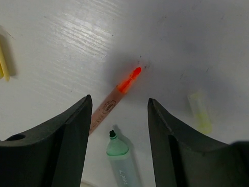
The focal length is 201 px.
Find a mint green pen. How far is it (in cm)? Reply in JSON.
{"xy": [124, 171], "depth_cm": 21.2}
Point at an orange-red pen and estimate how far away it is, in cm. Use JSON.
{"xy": [114, 98], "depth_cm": 18.1}
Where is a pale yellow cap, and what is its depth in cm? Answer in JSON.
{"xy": [200, 110], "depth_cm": 18.1}
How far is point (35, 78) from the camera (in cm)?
18.4
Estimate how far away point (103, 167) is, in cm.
22.3
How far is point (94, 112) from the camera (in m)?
0.19
